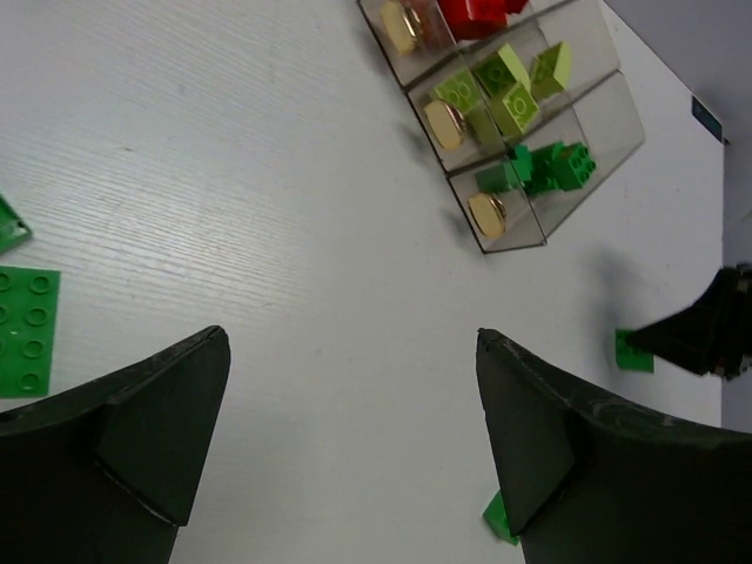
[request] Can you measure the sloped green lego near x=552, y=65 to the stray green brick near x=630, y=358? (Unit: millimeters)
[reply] It comes to 315 millimeters.
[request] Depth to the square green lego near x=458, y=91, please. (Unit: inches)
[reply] Around 13.4 inches.
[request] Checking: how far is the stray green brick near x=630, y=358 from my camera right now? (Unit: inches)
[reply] About 19.3 inches from the camera.
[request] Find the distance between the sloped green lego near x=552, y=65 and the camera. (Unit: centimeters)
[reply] 45.1 centimeters, roughly.
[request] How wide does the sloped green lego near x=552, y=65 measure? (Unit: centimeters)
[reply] The sloped green lego near x=552, y=65: about 3.7 centimeters.
